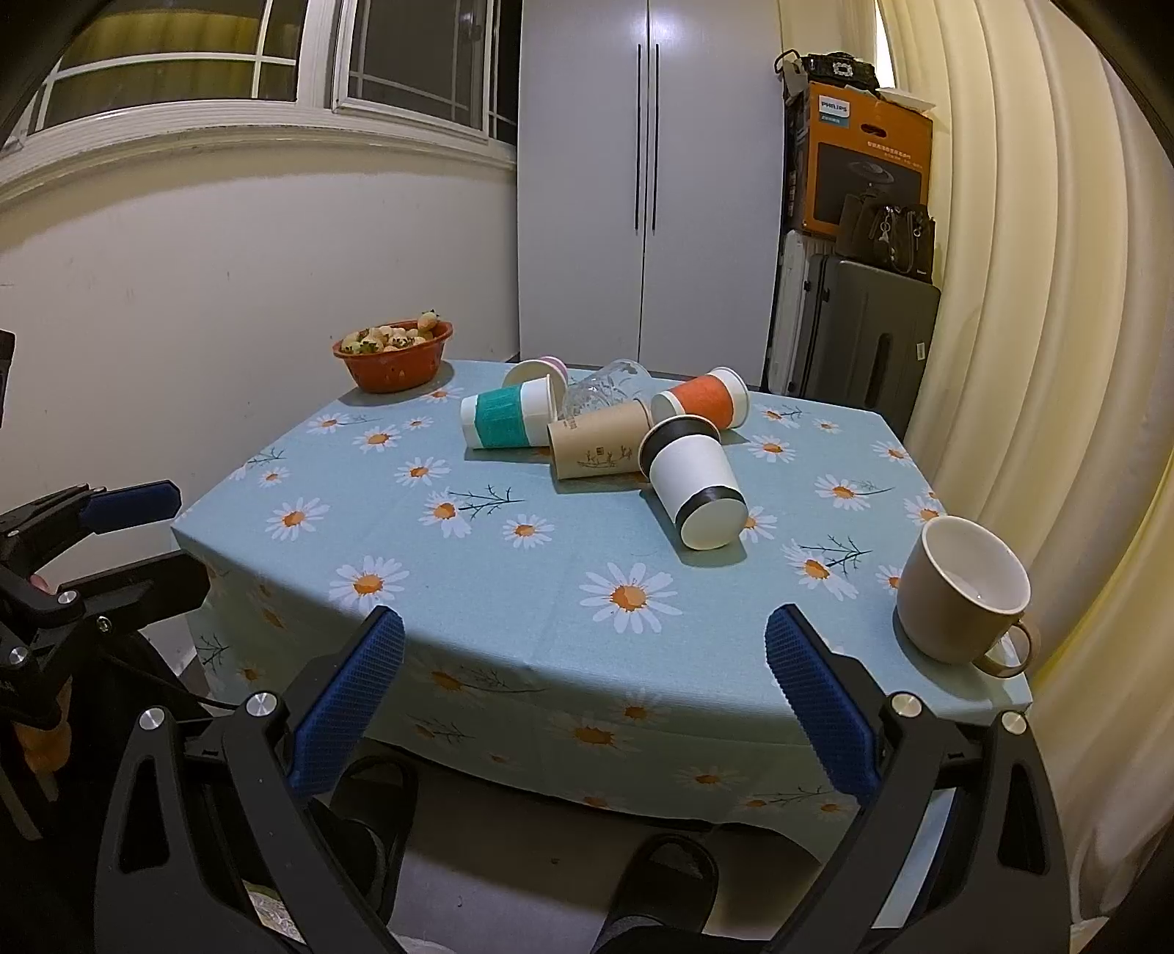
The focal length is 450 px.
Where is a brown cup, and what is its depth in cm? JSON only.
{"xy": [596, 442], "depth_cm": 38.1}
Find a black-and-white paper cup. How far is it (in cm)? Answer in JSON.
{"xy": [682, 455], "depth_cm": 33.5}
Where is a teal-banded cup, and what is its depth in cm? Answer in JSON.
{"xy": [515, 415], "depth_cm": 42.0}
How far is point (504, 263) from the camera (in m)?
1.596
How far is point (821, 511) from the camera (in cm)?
37.2
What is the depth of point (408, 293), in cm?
109.0
